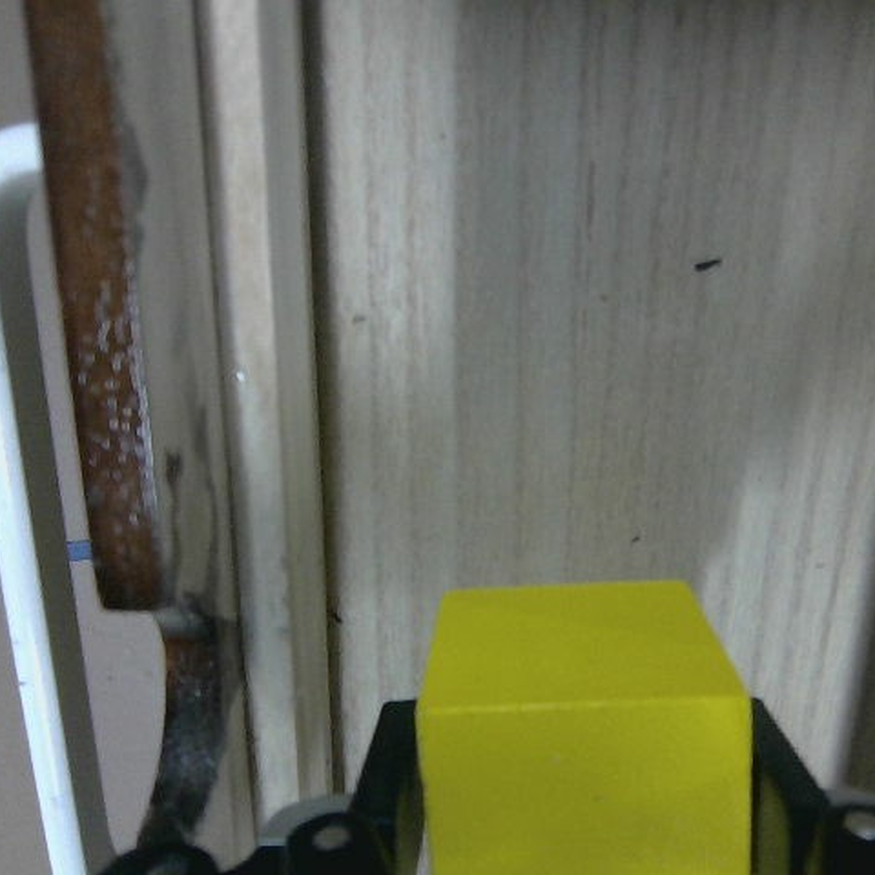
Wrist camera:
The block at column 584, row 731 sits 4 cm from the gripper's fingertips.
